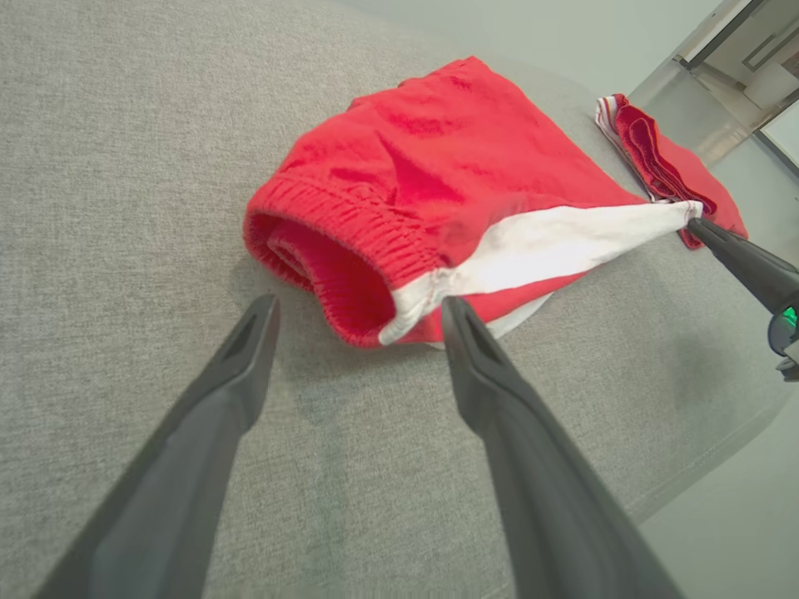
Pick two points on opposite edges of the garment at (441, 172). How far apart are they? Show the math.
Actual span ≈ 15.1 cm
Edges: (392, 89), (527, 316)
Span in the image = √((527 - 392)² + (316 - 89)²) = 264 px
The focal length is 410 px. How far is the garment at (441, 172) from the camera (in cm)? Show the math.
Depth = focal length · actual span / span in the image = 410 · 15.1 / 264 = 23.5 cm
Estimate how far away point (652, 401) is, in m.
0.262
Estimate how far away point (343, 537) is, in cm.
15.0
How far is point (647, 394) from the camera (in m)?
0.262
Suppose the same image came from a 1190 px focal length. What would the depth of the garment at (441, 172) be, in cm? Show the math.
Depth = focal length · actual span / span in the image = 1190 · 15.1 / 264 = 68.1 cm
